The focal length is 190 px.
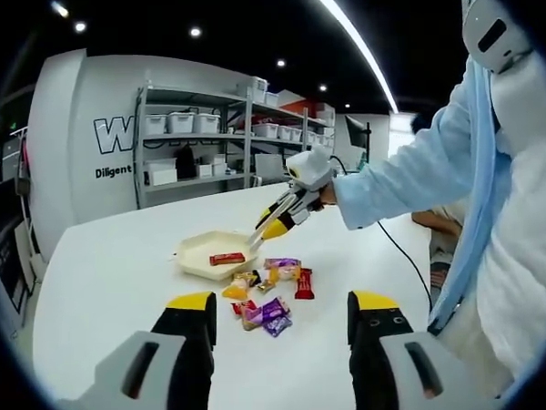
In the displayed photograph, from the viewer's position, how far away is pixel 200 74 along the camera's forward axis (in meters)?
2.403

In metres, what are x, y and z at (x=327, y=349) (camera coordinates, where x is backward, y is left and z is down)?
(-0.218, -0.078, 0.213)

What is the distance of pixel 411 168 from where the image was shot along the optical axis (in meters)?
0.293

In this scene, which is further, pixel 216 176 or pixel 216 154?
pixel 216 154

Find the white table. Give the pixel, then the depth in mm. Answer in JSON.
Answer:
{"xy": [125, 274], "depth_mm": 347}

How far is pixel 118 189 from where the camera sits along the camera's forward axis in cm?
187.8

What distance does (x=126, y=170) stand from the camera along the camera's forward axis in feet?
6.338

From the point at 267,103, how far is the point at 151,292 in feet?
10.528

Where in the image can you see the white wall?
(105, 140)

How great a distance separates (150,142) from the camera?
2133 millimetres

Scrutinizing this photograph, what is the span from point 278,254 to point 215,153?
9.085 ft

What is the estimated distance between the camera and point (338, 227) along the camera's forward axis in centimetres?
70.6

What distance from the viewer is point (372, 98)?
4.432 m

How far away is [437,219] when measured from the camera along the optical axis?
63.4 cm

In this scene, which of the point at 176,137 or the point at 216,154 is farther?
the point at 216,154

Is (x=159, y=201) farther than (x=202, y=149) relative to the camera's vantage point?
No

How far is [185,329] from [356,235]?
659mm

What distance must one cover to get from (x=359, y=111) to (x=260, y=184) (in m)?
4.453

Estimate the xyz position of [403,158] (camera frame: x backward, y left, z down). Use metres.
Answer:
(-0.305, -0.252, -0.091)
